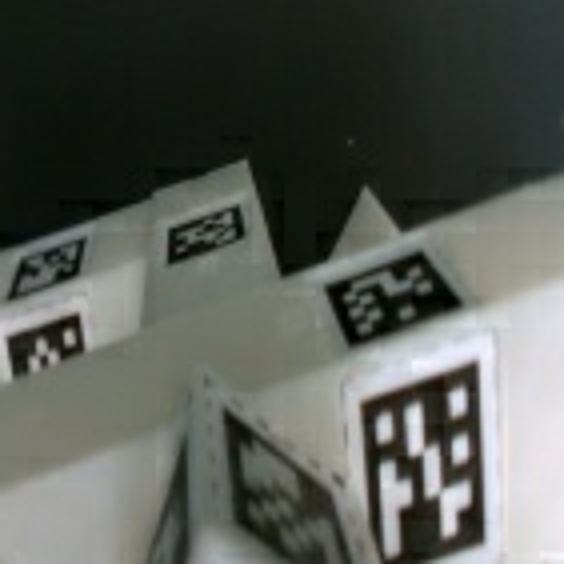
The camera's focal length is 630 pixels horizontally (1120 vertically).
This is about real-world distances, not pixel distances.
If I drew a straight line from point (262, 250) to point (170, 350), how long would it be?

about 3.8 cm

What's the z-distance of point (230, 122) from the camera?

about 19.8 cm

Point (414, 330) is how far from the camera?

about 11.1 cm

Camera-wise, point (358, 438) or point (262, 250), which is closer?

point (358, 438)

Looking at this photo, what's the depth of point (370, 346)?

about 11.0 cm

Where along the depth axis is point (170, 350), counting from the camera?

about 12.1 cm

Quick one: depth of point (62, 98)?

about 18.8 cm

